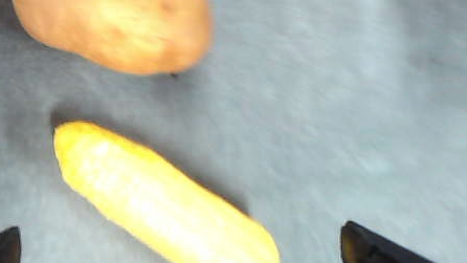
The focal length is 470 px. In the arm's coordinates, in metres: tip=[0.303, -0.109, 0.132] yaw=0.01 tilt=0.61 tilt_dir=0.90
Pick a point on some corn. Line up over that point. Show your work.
Corn: at (165, 211)
Where the gripper would land: (86, 219)
Offset right in the picture ≈ 0.028 m
Offset up in the picture ≈ 0.005 m
Picture right, in the arm's axes = (cos(yaw), sin(yaw)) = (cos(0.01), sin(0.01)) = (1.000, 0.010)
Picture up, in the arm's axes = (-sin(yaw), cos(yaw)) = (-0.010, 1.000)
Move = offset right · picture right + offset up · picture up = 0.028 · (1.000, 0.010) + 0.005 · (-0.010, 1.000) = (0.028, 0.005) m
Target = tip + move = (0.303, -0.109) + (0.028, 0.005) = (0.331, -0.104) m
Distance to move = √(0.028² + 0.005²) = 0.028 m
Lined up before the move (within 0.02 m)? 0.028 ≥ 0.02, so no
